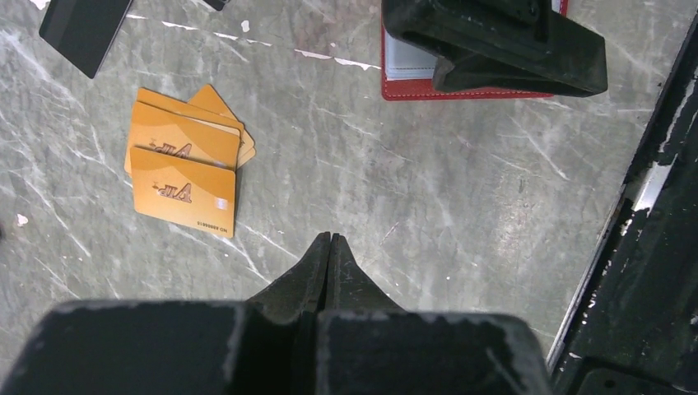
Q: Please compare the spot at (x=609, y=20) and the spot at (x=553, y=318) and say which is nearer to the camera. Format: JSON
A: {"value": "spot at (x=609, y=20)"}
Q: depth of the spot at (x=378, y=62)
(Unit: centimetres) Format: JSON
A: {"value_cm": 22.5}
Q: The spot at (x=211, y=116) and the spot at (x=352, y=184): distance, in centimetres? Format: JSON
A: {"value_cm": 11.1}
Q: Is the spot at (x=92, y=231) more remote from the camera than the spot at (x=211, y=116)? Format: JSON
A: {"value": true}
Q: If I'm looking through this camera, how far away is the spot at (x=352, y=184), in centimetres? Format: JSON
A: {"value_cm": 24.4}
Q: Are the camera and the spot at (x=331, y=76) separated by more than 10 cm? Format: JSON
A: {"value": true}
